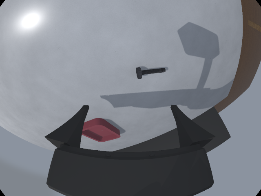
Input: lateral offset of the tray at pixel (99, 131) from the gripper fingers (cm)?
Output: left: 7.6 cm
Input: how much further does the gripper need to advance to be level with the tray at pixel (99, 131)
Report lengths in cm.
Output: 3.3 cm
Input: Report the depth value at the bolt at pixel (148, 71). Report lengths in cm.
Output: 11.7 cm
